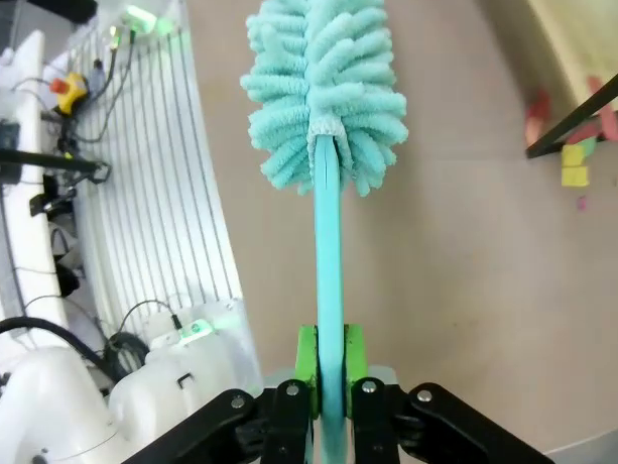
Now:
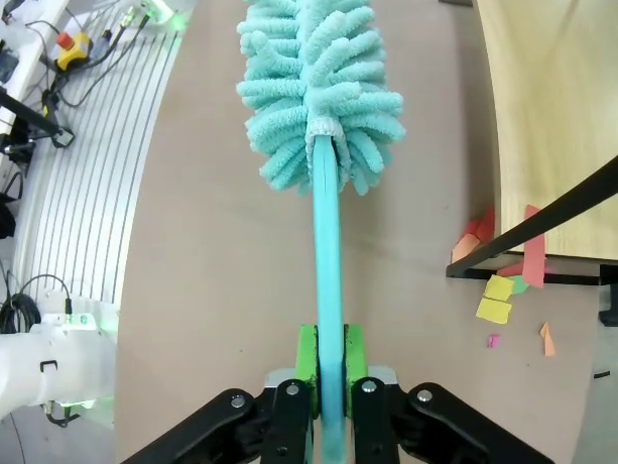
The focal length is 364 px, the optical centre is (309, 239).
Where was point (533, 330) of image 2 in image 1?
[612, 183]
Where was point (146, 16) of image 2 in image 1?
[132, 31]
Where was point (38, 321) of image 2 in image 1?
[147, 350]
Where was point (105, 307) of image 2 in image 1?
[211, 307]
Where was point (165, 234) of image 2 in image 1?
[261, 212]
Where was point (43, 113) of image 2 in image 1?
[69, 158]
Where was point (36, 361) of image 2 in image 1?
[173, 381]
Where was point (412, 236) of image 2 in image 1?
[486, 133]
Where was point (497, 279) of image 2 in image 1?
[569, 148]
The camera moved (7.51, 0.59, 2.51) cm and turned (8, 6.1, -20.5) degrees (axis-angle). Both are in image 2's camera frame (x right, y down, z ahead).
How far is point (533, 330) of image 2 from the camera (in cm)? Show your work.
Same point in image 1: (612, 183)
Lens distortion: too large to triangulate
Depth by eye ≈ 34.1 cm
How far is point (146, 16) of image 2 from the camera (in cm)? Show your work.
Same point in image 1: (132, 31)
Lens distortion: too large to triangulate
Depth by eye ≈ 64.7 cm
